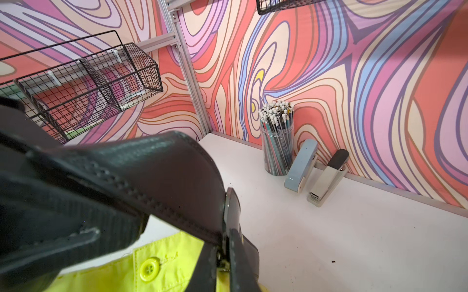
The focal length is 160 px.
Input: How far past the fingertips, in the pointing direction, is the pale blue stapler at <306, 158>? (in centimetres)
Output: Approximately 31.7 cm.
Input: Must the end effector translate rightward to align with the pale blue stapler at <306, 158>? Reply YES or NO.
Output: YES.
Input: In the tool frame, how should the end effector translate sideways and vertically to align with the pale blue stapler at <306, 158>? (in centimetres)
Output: 21.2 cm right, then 13.7 cm down.
